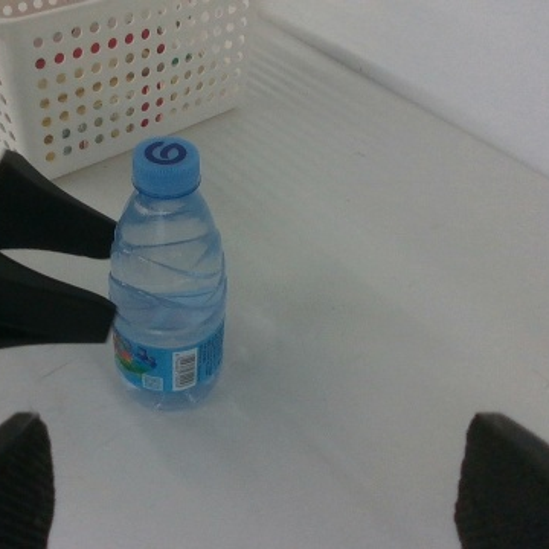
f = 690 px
| the bottle grip opening | 6 centimeters. |
| estimated depth of the bottle | 33 centimeters. |
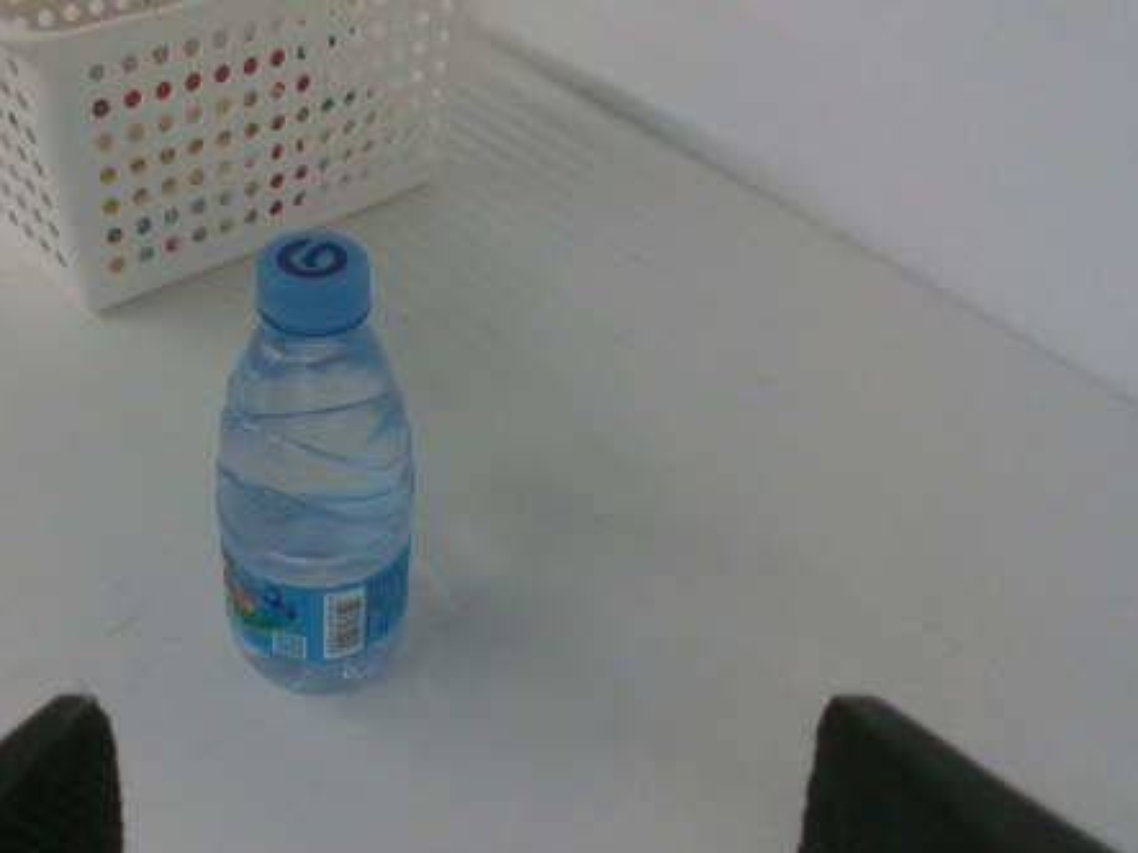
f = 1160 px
| estimated depth of the dustbin | 55 centimeters. |
